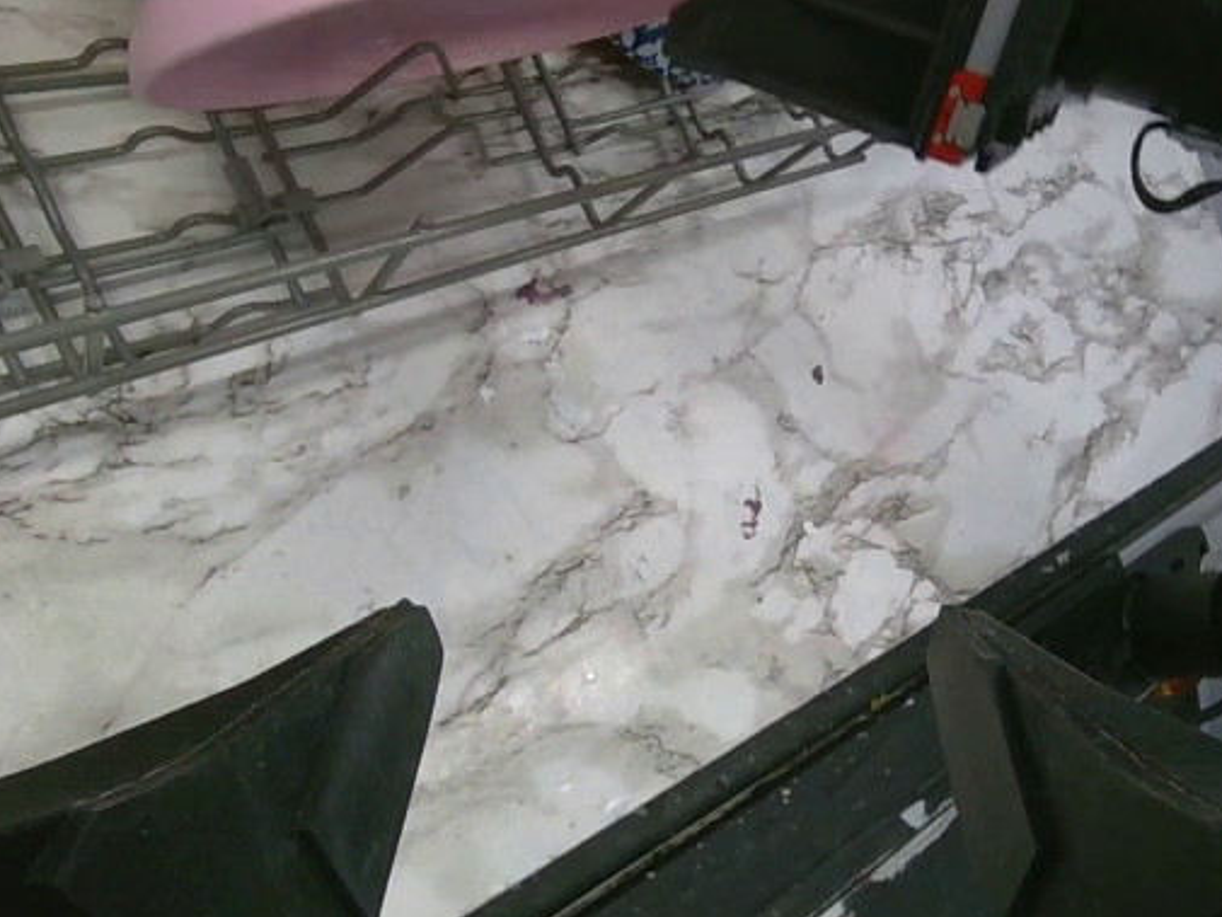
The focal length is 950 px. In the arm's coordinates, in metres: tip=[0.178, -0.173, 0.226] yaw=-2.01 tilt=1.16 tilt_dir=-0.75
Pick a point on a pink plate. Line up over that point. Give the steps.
Pink plate: at (277, 10)
Going straight down, the gripper lands at: (344, 663)
Gap right in the image ≈ -0.058 m
Gap up in the image ≈ 0.134 m
Image right, in the arm's axes = (cos(yaw), sin(yaw)) = (cos(-2.01), sin(-2.01)) = (-0.425, -0.905)
Image up, in the arm's axes = (-sin(yaw), cos(yaw)) = (0.905, -0.425)
Move = gap right × image right + gap up × image up = -0.058 × (-0.425, -0.905) + 0.134 × (0.905, -0.425) = (0.146, -0.004) m
Goal = tip + move = (0.178, -0.173) + (0.146, -0.004) = (0.324, -0.177) m
Length of the move = √(0.146² + (-0.004)²) = 0.146 m
Already lined up (within 0.02 m)? 0.146 ≥ 0.02, so no
